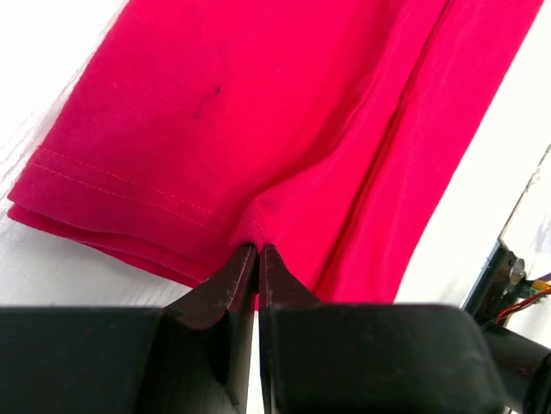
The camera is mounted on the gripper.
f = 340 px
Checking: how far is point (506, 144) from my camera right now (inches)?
The z-distance from the camera to point (506, 144) is 11 in.

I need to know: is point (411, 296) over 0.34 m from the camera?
No.

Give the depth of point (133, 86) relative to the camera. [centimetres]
From the lens, point (133, 86) is about 14 cm away.

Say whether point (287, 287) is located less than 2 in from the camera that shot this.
No.

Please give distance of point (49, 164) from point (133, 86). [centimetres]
The distance of point (49, 164) from point (133, 86) is about 4 cm.

